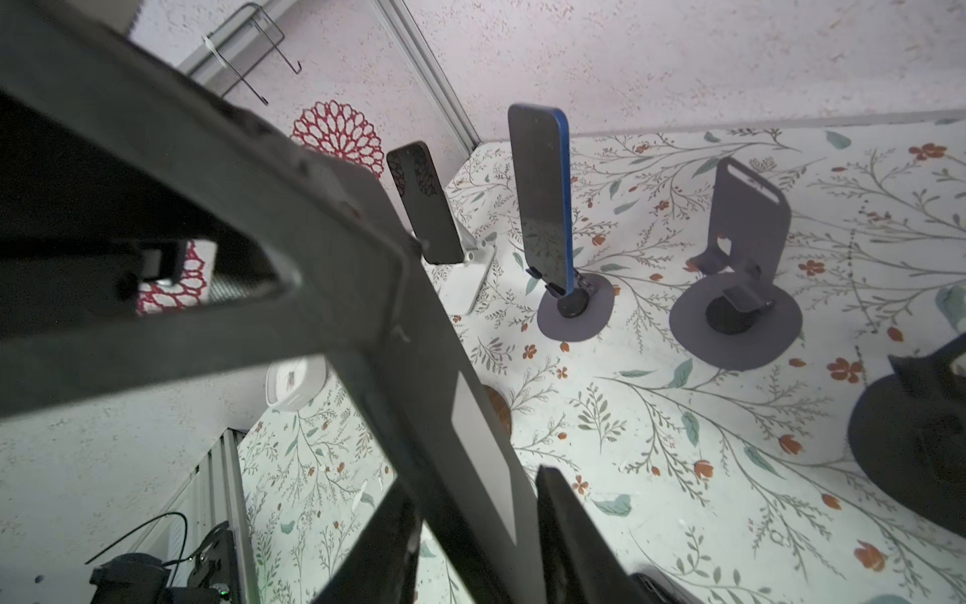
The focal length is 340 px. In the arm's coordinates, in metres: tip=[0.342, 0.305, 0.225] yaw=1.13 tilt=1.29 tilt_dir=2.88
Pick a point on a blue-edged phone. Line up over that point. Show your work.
Blue-edged phone: at (538, 124)
Where the gripper would land: (480, 488)
Gap right in the picture ≈ 0.041 m
Gap up in the picture ≈ 0.217 m
Picture right, in the arm's axes = (cos(yaw), sin(yaw)) = (cos(1.13), sin(1.13)) = (0.427, 0.904)
Picture up, in the arm's axes = (-sin(yaw), cos(yaw)) = (-0.904, 0.427)
Move = gap right * picture right + gap up * picture up = 0.041 * (0.427, 0.904) + 0.217 * (-0.904, 0.427) = (-0.179, 0.130) m
Goal = tip + move = (0.342, 0.305) + (-0.179, 0.130) = (0.163, 0.435) m
Distance to move = sqrt((-0.179)^2 + 0.130^2) = 0.221 m
Lined up already (within 0.02 m)? 0.221 >= 0.02, so no
